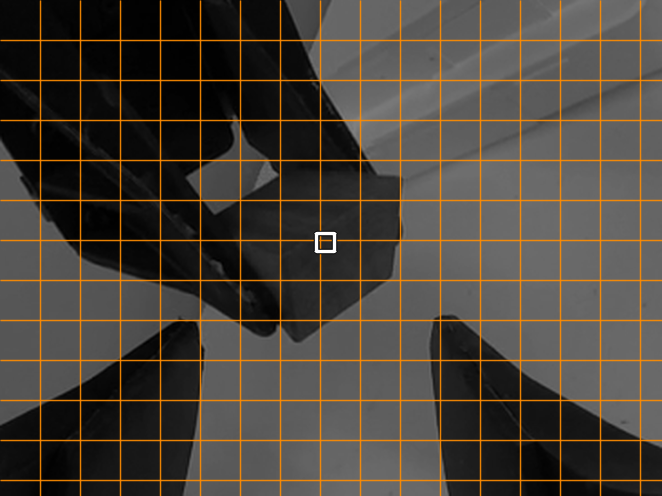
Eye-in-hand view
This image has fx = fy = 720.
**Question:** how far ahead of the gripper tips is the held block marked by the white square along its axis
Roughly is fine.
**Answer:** 8 mm.

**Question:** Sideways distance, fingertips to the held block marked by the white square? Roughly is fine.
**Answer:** Right 2 mm.

